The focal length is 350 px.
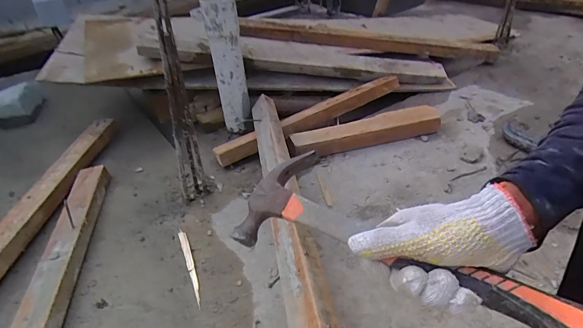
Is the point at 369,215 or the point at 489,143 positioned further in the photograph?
the point at 489,143

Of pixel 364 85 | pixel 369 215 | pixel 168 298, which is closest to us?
pixel 168 298

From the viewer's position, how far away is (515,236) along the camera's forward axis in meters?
0.291

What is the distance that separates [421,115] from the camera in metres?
0.883

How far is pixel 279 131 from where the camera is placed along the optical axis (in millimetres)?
781

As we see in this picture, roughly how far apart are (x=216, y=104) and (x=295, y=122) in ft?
1.017

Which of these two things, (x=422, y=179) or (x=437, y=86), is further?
(x=437, y=86)

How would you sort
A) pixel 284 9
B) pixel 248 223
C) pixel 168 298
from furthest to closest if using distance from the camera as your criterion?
pixel 284 9
pixel 168 298
pixel 248 223

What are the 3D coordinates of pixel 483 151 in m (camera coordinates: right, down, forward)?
(0.451, -0.029, 0.826)

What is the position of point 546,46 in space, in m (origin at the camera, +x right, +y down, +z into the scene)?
(0.913, -0.421, 1.260)

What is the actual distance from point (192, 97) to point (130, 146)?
8.63 inches

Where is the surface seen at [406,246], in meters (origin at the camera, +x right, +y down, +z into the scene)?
(0.099, 0.071, 0.303)

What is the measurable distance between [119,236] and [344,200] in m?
0.461

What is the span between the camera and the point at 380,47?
1.111m

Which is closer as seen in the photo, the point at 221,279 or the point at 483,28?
the point at 221,279

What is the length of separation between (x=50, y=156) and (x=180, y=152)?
22.59 inches

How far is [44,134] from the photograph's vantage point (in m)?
1.130

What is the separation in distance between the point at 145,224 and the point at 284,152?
32.2 cm

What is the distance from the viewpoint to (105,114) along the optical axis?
1227 mm

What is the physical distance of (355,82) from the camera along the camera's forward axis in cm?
101.2

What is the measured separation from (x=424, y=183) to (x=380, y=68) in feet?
1.327

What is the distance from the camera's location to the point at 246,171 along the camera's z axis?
34.11 inches

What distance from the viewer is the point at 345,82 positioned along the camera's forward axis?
1007 millimetres
